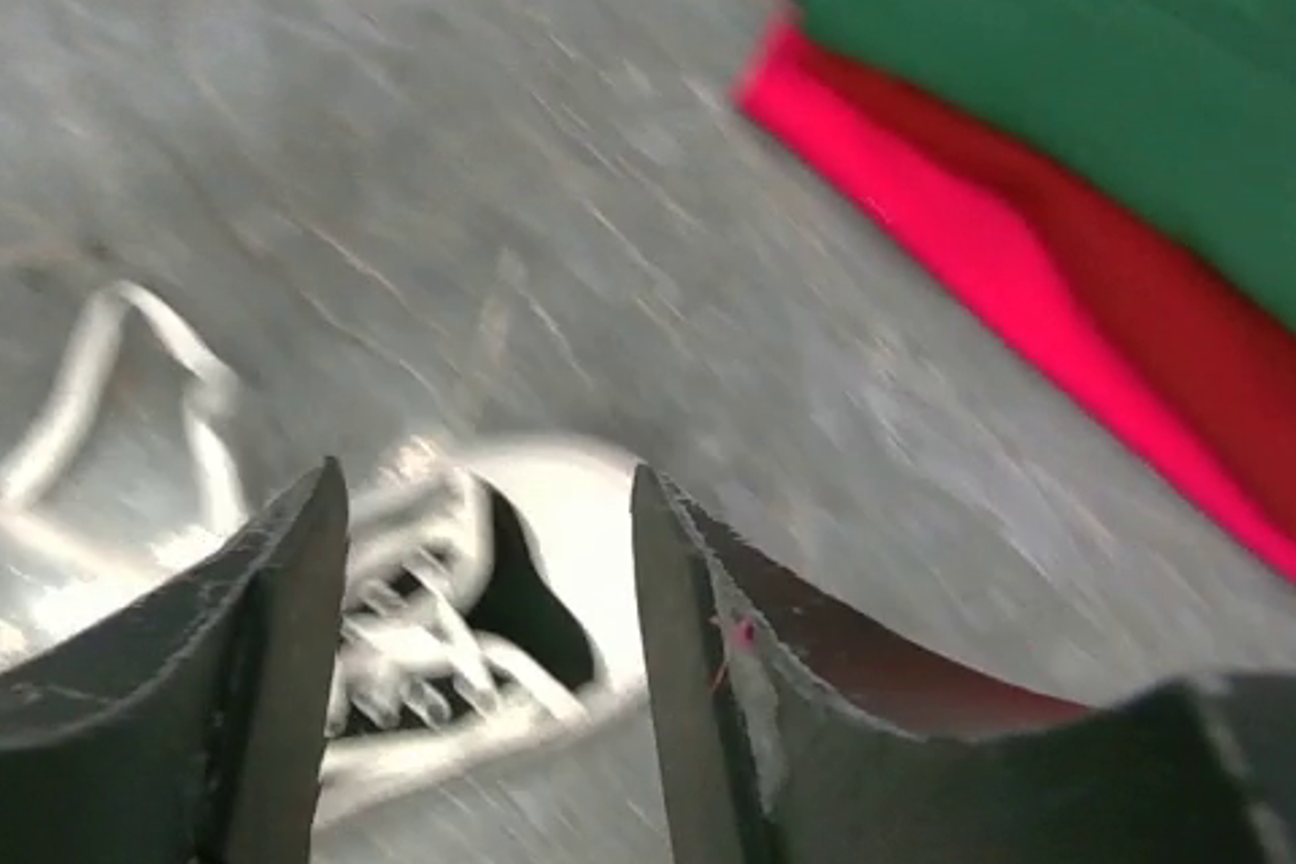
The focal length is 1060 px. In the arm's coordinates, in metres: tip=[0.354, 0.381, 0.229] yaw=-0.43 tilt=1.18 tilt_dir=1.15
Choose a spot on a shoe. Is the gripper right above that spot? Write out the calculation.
Shoe: pixel (492, 619)
Going straight down, the gripper lands at: (515, 602)
Error right in the picture ≈ -0.007 m
Error up in the picture ≈ -0.004 m
Picture right, in the arm's axes = (cos(yaw), sin(yaw)) = (cos(-0.43), sin(-0.43)) = (0.909, -0.417)
Picture up, in the arm's axes = (-sin(yaw), cos(yaw)) = (0.417, 0.909)
Move = error right * picture right + error up * picture up = -0.007 * (0.909, -0.417) + (-0.004) * (0.417, 0.909) = (-0.008, -0.001) m
New position = tip + move = (0.354, 0.381) + (-0.008, -0.001) = (0.346, 0.380) m
Distance to move = sqrt((-0.008)^2 + (-0.001)^2) = 0.008 m
Lined up (within 0.02 m)? 0.008 < 0.02, so yes
